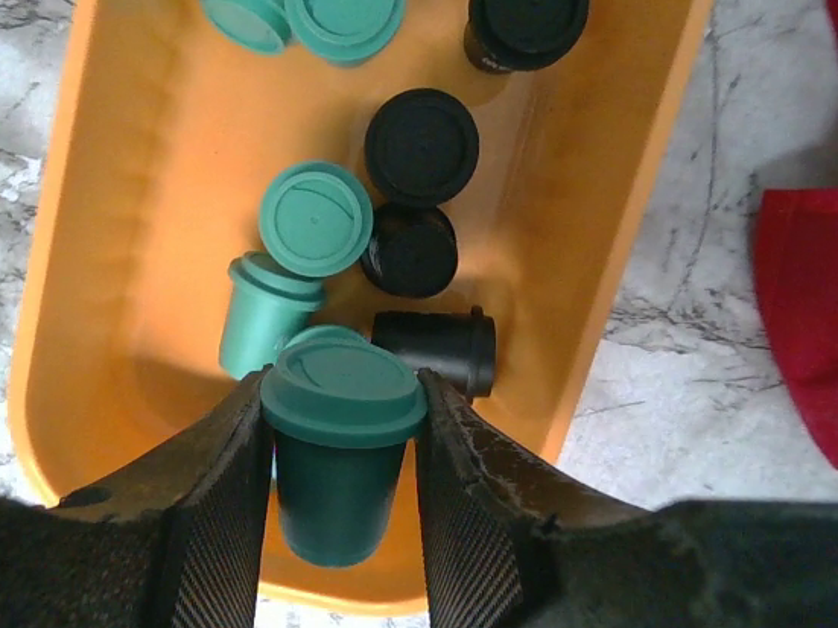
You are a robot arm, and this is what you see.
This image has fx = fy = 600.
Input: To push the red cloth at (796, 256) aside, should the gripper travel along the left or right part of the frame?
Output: right
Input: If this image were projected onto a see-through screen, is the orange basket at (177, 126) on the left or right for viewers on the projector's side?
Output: left
